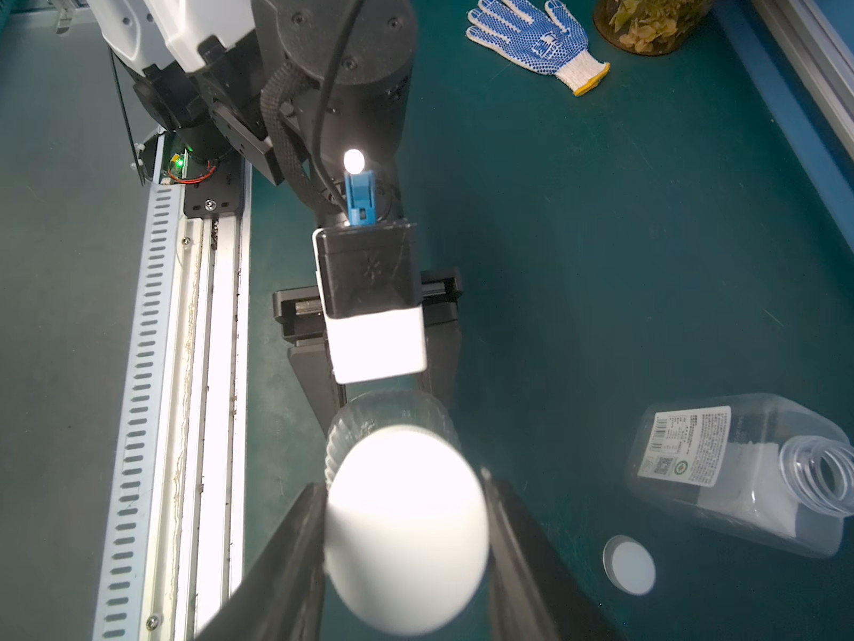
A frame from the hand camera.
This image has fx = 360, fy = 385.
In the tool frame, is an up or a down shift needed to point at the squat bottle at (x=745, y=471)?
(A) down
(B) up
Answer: A
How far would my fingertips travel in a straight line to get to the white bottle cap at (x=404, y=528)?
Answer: 1.2cm
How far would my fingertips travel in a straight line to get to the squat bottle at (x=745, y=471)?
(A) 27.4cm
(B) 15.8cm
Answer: A
